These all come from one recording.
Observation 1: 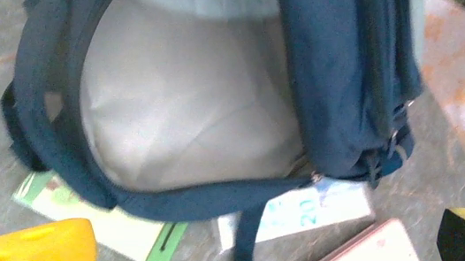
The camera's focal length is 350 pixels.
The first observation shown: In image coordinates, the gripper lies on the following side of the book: right.
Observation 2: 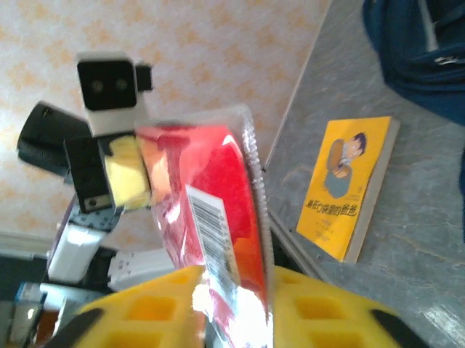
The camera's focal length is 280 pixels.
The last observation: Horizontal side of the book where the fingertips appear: left
